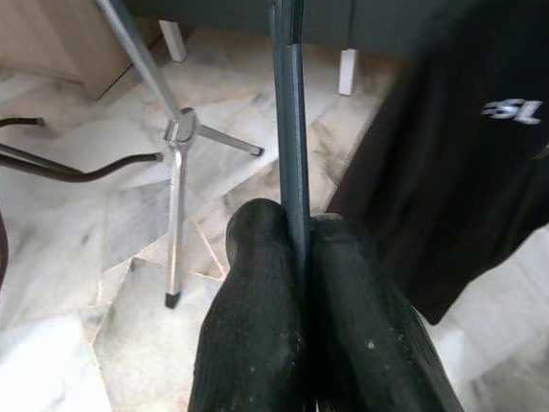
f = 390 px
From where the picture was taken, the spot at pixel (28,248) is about 91.1 cm away.
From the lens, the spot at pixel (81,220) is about 94.3 cm away.
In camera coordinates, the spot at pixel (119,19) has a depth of 49.3 cm.
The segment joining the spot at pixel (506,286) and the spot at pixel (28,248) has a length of 106.1 cm.
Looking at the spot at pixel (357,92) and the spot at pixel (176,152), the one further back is the spot at pixel (357,92).
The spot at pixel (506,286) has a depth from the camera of 76.9 cm.
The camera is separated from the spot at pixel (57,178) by 78.0 cm.
